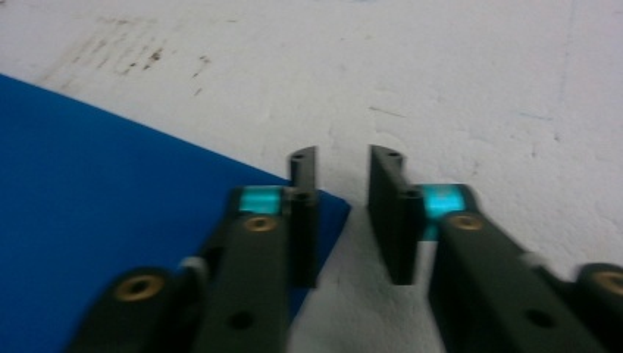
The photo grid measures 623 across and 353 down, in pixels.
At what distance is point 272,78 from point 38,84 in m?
0.143

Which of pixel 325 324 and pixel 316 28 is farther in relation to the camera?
pixel 316 28

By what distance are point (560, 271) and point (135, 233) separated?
0.132m

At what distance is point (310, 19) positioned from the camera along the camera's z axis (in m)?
0.165

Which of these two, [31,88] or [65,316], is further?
[31,88]

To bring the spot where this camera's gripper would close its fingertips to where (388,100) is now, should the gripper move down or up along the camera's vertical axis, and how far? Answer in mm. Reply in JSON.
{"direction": "up", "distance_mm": 37}

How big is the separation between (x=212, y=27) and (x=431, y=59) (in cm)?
11.9

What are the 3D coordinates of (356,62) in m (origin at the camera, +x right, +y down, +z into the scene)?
(0.020, -0.051, 0.144)

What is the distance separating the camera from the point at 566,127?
0.111 metres

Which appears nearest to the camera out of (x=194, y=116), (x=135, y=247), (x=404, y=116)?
(x=135, y=247)

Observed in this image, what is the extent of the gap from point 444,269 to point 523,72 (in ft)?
0.333

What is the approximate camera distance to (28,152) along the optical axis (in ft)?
0.490

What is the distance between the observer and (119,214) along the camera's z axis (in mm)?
115

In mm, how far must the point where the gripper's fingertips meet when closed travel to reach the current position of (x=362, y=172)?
13

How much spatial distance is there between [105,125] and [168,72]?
0.041 metres

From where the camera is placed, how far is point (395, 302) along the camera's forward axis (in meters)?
0.095

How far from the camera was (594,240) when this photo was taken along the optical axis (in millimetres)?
93

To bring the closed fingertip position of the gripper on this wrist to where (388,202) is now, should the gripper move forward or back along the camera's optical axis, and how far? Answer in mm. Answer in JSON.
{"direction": "back", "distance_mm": 31}

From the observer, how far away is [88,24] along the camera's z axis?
0.671ft

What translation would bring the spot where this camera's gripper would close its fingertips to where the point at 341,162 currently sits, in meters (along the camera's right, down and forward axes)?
(0.003, -0.012, 0.009)

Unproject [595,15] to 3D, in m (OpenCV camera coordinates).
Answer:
(0.118, -0.067, 0.132)

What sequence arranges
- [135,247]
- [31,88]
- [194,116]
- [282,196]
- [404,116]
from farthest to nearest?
[31,88] → [194,116] → [404,116] → [135,247] → [282,196]

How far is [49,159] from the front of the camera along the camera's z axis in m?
0.143

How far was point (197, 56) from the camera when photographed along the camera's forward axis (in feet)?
0.549

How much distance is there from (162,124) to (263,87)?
0.050m

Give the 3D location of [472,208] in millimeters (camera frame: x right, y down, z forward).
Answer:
(38, 8, 76)

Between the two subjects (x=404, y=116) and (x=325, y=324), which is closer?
(x=325, y=324)
